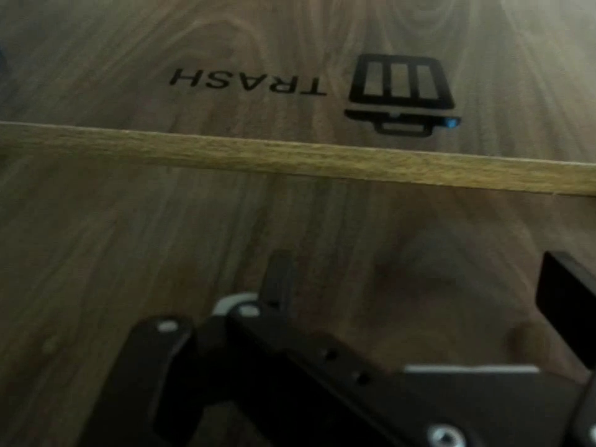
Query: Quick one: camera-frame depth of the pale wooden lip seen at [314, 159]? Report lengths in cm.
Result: 21.6 cm
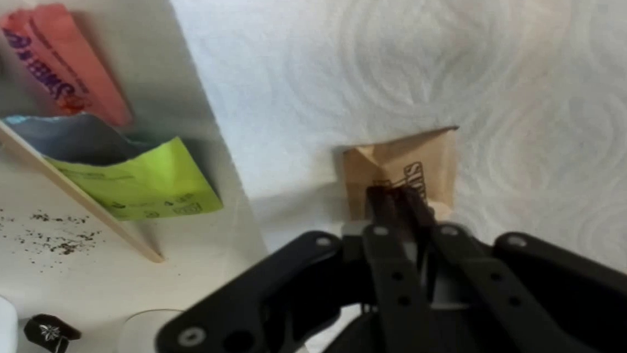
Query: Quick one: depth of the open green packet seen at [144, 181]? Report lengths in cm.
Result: 15.1 cm
